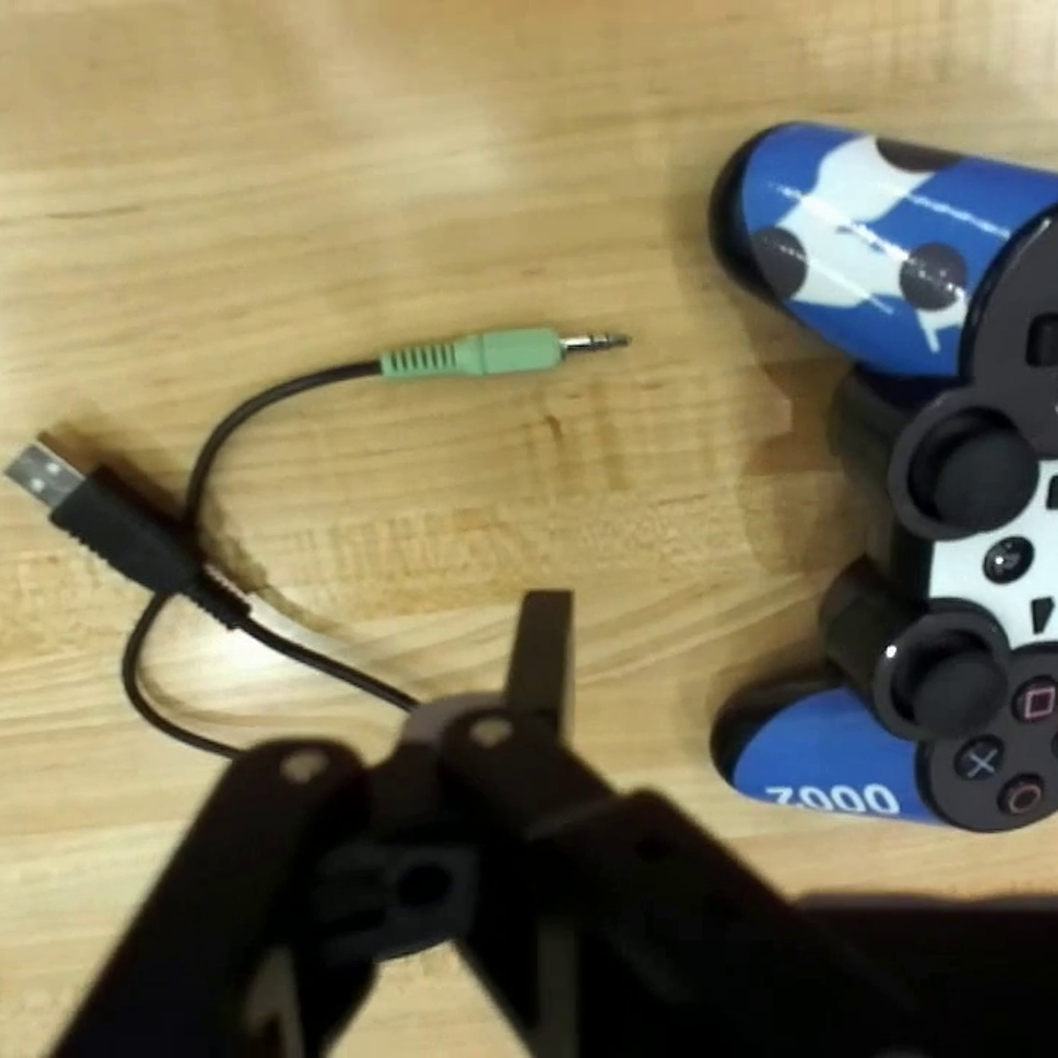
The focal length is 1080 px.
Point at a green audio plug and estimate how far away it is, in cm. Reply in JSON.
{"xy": [492, 351], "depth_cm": 21.8}
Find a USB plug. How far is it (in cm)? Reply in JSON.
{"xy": [118, 529], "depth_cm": 22.6}
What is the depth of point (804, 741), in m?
0.249
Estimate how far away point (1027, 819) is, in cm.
24.3
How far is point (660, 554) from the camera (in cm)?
25.1
